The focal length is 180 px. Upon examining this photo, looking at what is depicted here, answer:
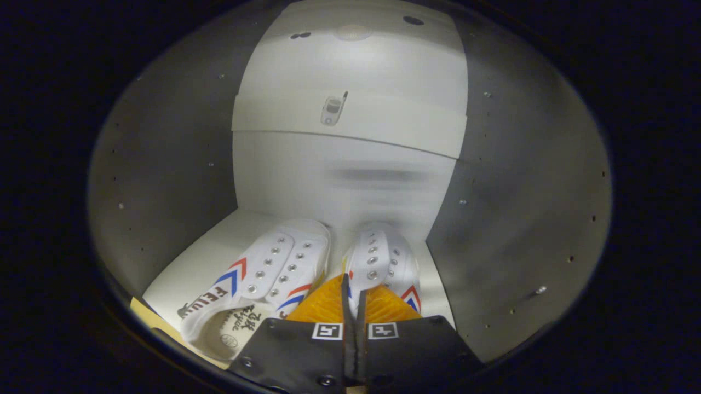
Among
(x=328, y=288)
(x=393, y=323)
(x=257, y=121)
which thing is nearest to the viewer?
(x=393, y=323)

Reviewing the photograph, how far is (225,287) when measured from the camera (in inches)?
4.35

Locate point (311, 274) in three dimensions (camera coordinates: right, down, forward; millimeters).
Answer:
(-39, 72, 146)

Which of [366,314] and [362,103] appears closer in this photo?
[366,314]

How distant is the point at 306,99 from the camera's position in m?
0.187

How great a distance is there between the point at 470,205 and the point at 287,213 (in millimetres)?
256

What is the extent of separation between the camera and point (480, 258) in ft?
0.399

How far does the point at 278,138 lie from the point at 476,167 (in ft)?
0.813

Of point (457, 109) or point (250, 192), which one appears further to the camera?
point (250, 192)

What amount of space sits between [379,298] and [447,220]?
6.02 inches

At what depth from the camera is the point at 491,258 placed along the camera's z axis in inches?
4.19

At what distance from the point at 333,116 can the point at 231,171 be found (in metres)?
0.193

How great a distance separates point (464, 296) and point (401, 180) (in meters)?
0.176

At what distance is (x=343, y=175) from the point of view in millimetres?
234

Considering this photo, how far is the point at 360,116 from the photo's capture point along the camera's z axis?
19.4cm

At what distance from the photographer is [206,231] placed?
197mm

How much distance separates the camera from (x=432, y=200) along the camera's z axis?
0.775 feet

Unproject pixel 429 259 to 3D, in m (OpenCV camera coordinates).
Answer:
(0.099, 0.085, 0.217)

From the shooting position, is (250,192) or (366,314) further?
(250,192)

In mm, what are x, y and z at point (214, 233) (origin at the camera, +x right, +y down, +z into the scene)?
(-205, 49, 201)

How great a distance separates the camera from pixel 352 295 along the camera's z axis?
0.357ft

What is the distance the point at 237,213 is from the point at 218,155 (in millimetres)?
120

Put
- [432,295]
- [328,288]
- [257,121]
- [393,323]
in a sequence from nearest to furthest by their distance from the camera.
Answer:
[393,323] < [328,288] < [432,295] < [257,121]
